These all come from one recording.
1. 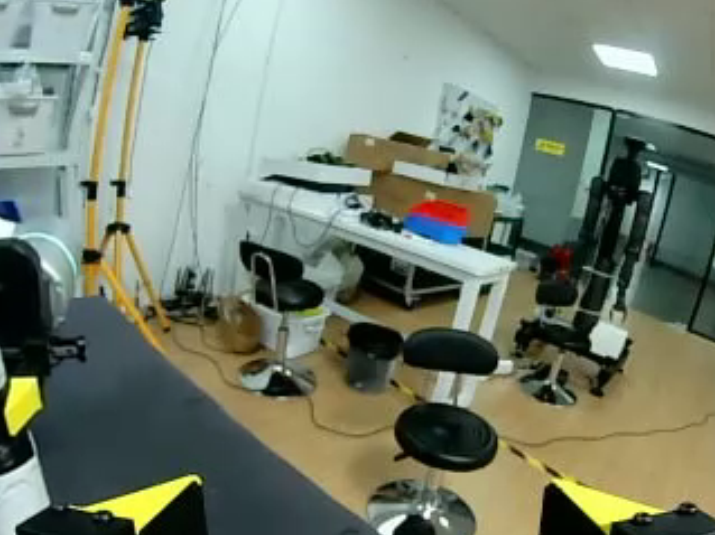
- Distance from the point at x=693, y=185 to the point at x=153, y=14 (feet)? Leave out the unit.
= 16.1
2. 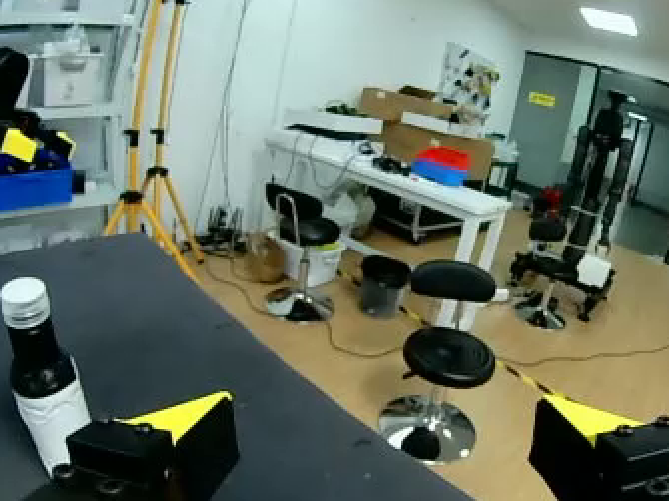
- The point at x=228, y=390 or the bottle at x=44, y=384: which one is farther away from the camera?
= point at x=228, y=390
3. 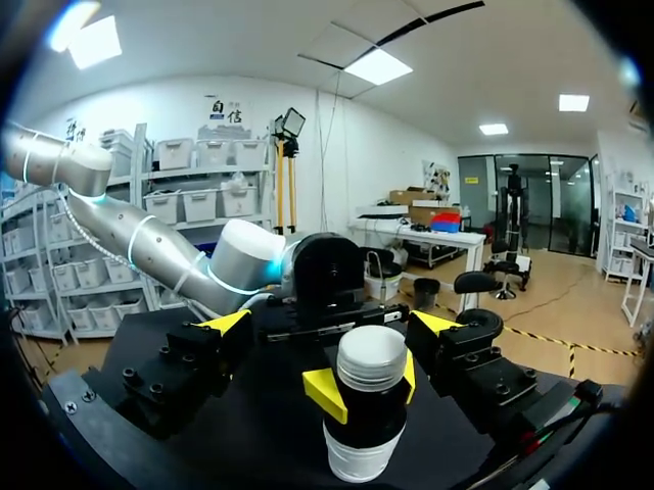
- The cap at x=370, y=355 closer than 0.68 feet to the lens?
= Yep.
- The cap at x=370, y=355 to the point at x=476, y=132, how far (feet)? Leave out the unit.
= 16.1
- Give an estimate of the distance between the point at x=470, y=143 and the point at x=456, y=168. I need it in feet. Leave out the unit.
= 2.6
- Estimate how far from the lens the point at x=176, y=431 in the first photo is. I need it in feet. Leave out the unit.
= 1.7
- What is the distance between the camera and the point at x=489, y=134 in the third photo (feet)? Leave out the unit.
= 10.3
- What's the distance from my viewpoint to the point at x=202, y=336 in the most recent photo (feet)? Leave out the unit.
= 0.2
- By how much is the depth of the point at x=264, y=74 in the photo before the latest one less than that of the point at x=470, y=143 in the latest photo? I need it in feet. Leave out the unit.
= 4.5
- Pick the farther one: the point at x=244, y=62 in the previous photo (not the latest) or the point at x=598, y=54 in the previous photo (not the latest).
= point at x=598, y=54 in the previous photo (not the latest)
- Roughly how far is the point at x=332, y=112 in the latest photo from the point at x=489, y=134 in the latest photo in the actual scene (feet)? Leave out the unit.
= 11.0
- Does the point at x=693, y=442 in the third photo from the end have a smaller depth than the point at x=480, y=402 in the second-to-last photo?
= Nope.
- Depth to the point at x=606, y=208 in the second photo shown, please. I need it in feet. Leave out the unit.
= 8.2
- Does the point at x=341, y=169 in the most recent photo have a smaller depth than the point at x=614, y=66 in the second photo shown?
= Yep.
